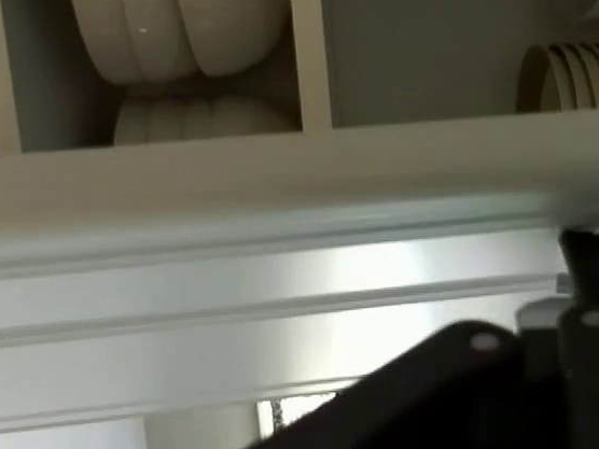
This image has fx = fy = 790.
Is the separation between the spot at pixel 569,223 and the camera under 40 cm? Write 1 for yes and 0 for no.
1
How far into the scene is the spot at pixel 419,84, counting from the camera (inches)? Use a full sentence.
The distance from the camera to the spot at pixel 419,84 is 28.6 in.
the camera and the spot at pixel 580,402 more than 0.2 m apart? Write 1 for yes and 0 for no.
0
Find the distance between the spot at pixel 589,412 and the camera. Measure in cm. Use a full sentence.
Seen from the camera, the spot at pixel 589,412 lies at a depth of 9.2 cm.
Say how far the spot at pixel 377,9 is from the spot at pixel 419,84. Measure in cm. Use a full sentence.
A string stretched from the spot at pixel 377,9 to the spot at pixel 419,84 would measure 7.9 cm.
